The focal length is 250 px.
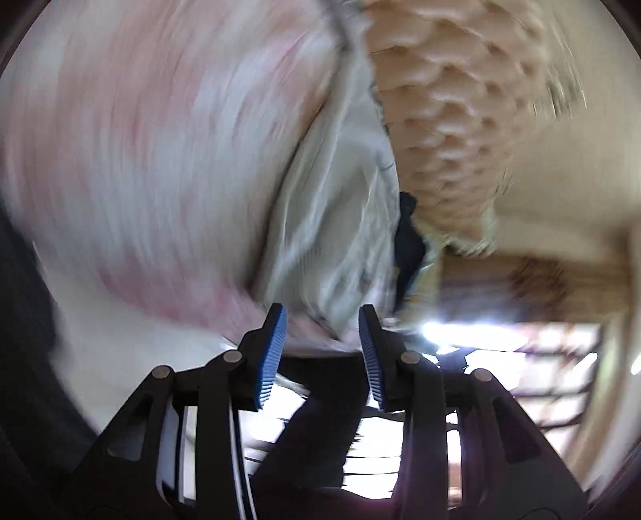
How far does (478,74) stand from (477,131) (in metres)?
0.214

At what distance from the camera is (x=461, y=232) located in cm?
116.5

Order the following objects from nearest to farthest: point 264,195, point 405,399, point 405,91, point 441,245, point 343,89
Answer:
point 405,399, point 264,195, point 343,89, point 405,91, point 441,245

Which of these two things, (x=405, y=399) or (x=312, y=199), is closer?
(x=405, y=399)

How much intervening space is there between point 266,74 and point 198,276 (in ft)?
0.368

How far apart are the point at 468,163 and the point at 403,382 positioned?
2.998 feet

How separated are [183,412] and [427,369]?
0.082 metres

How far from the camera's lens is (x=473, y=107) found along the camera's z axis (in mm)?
518

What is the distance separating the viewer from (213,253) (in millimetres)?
114

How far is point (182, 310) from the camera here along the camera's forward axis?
0.111 meters

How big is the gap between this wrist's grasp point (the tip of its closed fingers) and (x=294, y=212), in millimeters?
76

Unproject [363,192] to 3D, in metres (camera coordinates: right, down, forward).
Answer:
(0.050, -0.074, 0.285)

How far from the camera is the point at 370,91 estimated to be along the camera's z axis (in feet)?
0.934

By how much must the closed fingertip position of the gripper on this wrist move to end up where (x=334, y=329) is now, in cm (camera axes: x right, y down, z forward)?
(1.6, 5.3, 15.0)

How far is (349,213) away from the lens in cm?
26.7

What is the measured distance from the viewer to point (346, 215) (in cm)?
26.4

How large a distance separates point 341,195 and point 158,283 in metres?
0.211

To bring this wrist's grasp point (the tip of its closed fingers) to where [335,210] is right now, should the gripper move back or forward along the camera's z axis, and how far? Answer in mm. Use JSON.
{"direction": "forward", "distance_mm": 126}

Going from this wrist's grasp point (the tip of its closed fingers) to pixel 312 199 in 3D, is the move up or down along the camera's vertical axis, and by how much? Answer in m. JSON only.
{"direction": "up", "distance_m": 0.074}

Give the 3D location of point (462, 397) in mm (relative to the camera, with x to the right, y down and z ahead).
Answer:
(47, 47, 61)

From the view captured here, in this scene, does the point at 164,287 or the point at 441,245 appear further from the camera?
the point at 441,245

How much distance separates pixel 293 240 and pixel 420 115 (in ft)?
2.135

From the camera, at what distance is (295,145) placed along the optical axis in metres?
0.151

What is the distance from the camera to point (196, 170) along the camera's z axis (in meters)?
0.088

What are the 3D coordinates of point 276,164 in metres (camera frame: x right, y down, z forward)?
(-0.027, -0.054, 0.139)

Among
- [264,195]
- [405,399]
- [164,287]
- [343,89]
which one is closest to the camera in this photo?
[405,399]

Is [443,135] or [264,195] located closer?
[264,195]
